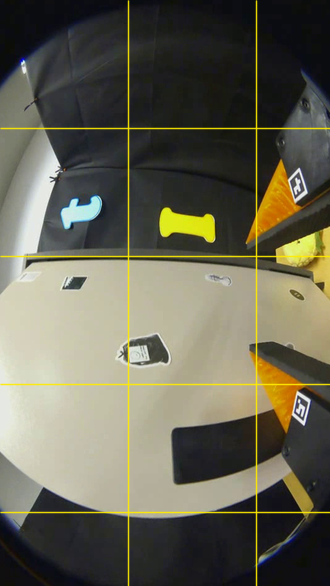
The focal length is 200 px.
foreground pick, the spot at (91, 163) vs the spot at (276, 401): the spot at (276, 401)
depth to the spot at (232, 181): 0.945m
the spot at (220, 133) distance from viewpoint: 0.685m
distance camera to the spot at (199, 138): 0.739m
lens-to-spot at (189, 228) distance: 0.918m
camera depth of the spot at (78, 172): 0.924m
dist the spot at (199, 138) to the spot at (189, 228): 0.462m
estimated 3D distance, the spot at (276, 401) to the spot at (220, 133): 1.024m
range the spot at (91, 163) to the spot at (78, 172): 0.101m
